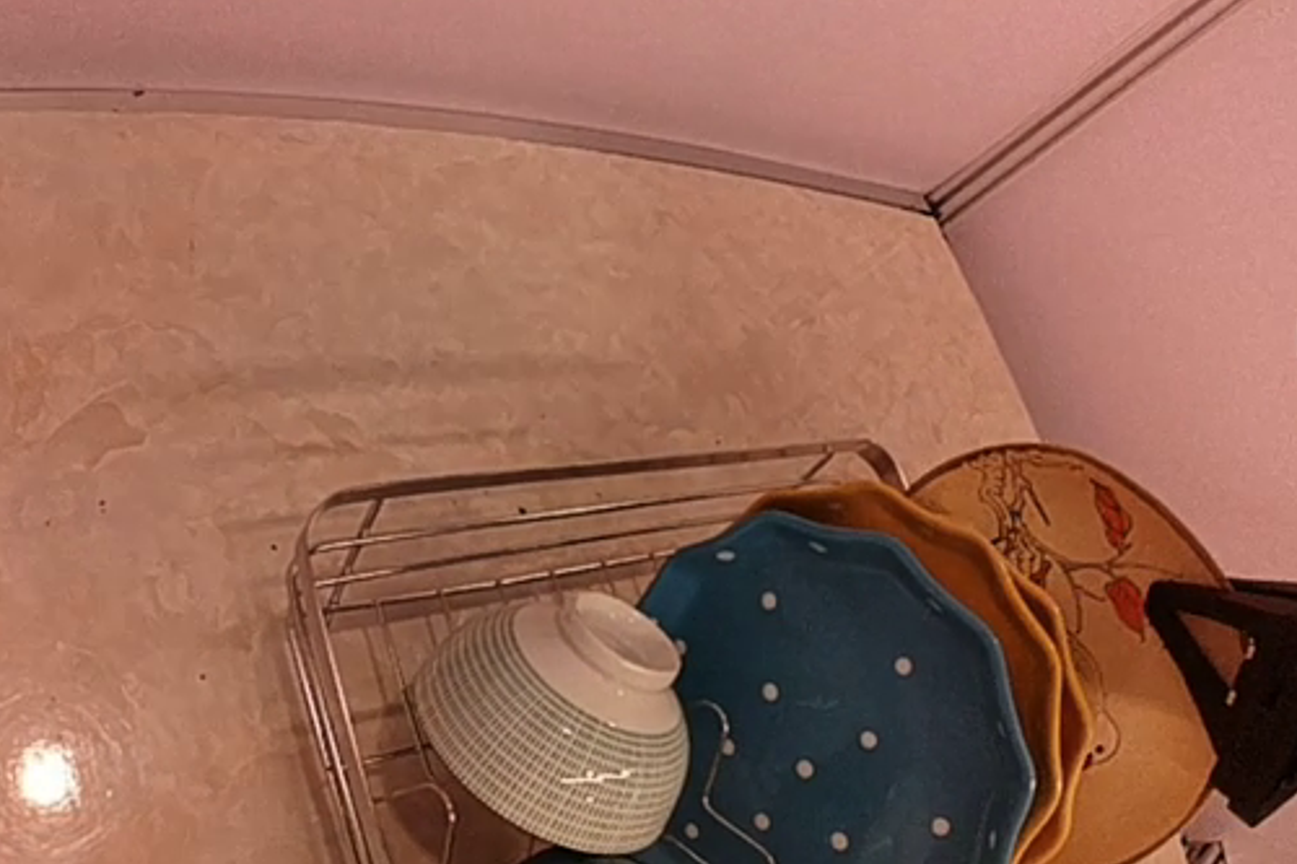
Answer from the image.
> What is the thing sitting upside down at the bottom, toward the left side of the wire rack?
It is a white bowl with a fine grid pattern.
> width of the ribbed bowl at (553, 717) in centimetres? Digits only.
9.0
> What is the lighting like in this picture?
Warm, pinkish light with a bright glare at lower left
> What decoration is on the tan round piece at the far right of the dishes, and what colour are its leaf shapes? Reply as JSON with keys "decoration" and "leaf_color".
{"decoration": "plant and line drawings", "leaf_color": "red-orange"}
